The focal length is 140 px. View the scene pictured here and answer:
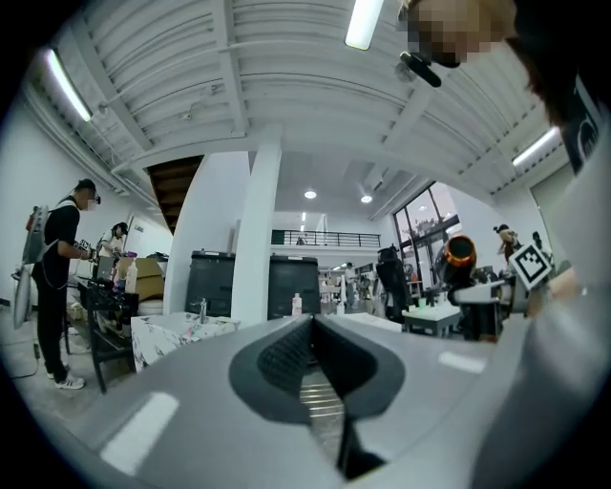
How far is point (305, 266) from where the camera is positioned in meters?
1.38

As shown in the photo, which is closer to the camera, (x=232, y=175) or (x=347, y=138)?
(x=347, y=138)

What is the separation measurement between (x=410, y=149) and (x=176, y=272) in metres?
3.40

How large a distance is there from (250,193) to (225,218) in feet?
4.55

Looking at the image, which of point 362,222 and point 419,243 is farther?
point 362,222

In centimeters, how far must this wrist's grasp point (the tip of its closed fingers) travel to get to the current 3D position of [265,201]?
118.1

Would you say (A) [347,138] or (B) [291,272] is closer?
(B) [291,272]

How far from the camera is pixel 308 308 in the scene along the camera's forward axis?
125.7 cm

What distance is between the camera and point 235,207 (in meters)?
2.58

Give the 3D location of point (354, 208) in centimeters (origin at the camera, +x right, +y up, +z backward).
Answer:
(255.3, 190.8, -745.7)

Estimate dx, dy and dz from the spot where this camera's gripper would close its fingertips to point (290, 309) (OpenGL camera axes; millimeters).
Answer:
(-158, -538, -1100)

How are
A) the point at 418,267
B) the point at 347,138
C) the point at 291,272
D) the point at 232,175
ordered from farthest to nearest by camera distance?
the point at 418,267 > the point at 232,175 > the point at 347,138 > the point at 291,272

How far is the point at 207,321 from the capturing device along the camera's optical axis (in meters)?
0.81

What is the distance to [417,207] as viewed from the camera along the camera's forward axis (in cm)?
541.4

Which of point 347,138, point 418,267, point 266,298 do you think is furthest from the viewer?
point 418,267

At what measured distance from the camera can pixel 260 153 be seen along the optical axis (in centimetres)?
132.4

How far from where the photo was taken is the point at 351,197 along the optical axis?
6674mm

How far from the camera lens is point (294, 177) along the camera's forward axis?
563.5 cm

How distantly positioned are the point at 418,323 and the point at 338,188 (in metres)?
6.20

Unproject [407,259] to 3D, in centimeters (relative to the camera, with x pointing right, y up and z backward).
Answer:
(470.6, -73.5, -598.3)

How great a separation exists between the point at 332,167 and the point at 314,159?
79.1cm

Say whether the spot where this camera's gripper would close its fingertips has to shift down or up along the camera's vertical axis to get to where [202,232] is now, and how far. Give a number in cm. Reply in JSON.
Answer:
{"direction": "up", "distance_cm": 20.0}

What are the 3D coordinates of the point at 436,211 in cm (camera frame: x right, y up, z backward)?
(494.0, 123.7, -433.6)

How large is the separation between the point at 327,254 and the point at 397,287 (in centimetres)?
520.9

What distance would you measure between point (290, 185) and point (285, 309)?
5.84m

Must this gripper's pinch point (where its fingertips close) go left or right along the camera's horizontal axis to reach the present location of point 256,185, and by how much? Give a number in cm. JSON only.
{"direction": "left", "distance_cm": 46.6}

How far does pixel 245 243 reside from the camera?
103.1 cm
